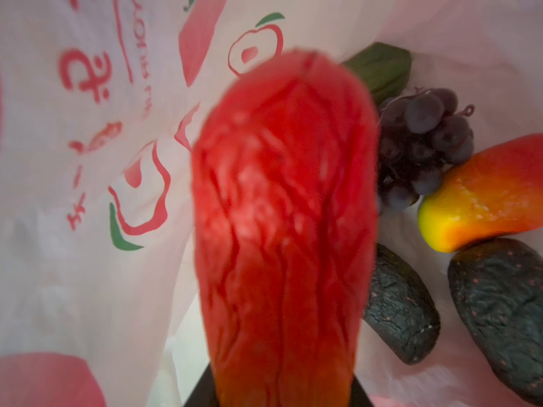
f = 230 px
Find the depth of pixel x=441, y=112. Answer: roughly 125 millimetres
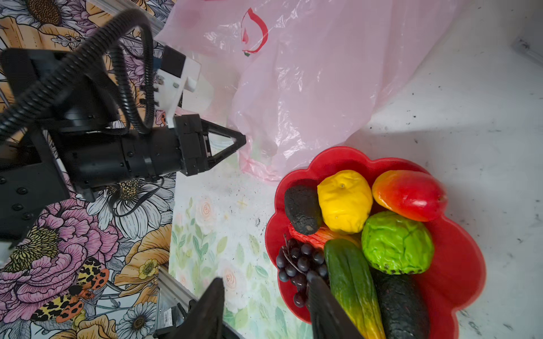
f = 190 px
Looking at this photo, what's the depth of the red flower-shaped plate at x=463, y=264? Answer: roughly 189 millimetres
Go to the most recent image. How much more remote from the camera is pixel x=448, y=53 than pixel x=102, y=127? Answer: roughly 46 millimetres
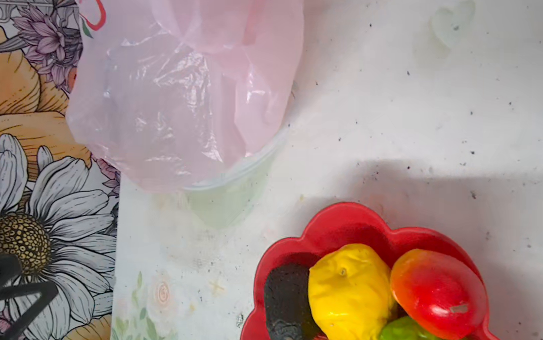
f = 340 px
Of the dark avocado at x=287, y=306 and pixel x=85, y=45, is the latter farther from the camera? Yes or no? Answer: yes
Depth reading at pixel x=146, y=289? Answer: roughly 577 millimetres
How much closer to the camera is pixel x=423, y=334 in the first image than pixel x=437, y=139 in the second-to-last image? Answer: 101 millimetres
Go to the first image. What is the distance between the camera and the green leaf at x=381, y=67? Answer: roughly 168 millimetres
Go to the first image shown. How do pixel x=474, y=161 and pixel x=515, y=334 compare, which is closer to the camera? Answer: pixel x=515, y=334
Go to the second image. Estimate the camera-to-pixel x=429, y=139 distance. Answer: roughly 241 millimetres
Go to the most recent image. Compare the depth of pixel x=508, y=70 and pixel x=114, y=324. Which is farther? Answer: pixel x=114, y=324
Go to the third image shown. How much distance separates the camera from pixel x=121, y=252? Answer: roughly 654 millimetres
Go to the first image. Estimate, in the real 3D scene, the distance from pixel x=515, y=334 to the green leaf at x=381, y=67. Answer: roughly 172 millimetres
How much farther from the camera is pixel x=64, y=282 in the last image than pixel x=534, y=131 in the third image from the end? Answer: 521 millimetres
